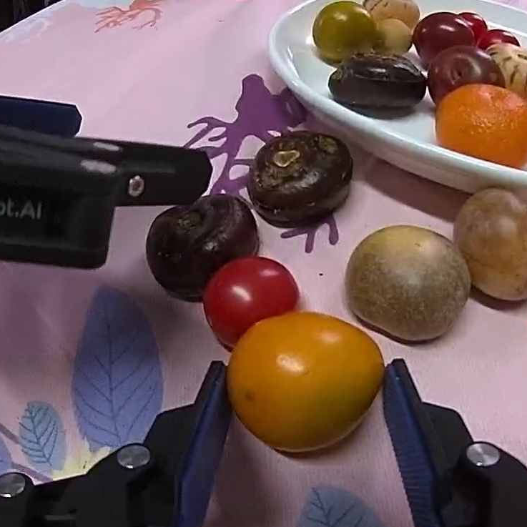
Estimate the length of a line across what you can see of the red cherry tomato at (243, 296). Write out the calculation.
True size ≈ 3.0 cm
Edge pixels: (206, 320), (288, 269)
Size in pixels = √((288 − 206)² + (320 − 269)²) = 97 px
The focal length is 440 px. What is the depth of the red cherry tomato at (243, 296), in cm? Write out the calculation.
Depth = focal length × true size / size in pixels = 440 × 3.0 / 97 = 13.6 cm
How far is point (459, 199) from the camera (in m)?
0.186
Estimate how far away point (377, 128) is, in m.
0.158
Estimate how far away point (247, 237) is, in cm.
15.4
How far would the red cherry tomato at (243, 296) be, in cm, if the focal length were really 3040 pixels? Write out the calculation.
Depth = focal length × true size / size in pixels = 3040 × 3.0 / 97 = 94.0 cm
